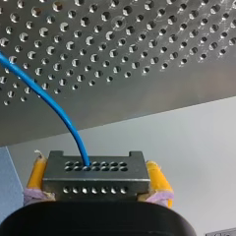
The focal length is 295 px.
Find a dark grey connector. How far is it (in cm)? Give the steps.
Location: (94, 186)
Edge pixels: (43, 175), (149, 175)
Apparent size = 149 - 43 = 106 px
True size ≈ 4.0 cm
Depth = focal length * true size / apparent size = 295 * 4.0 / 106 = 11.1 cm
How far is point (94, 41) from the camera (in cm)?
29.2
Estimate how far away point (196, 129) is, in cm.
67.4
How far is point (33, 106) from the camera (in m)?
0.345
